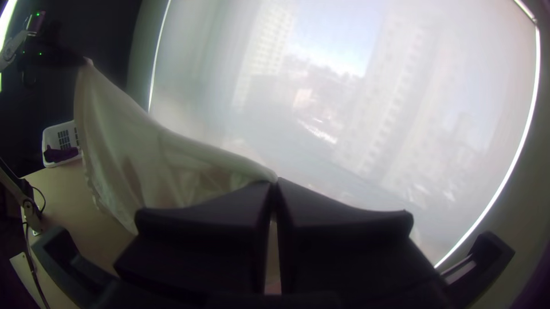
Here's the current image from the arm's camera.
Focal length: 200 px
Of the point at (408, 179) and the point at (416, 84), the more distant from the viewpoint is the point at (408, 179).
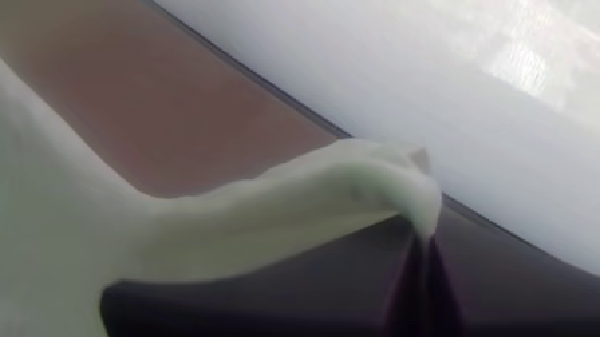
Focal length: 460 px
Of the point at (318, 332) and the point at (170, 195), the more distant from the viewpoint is the point at (170, 195).
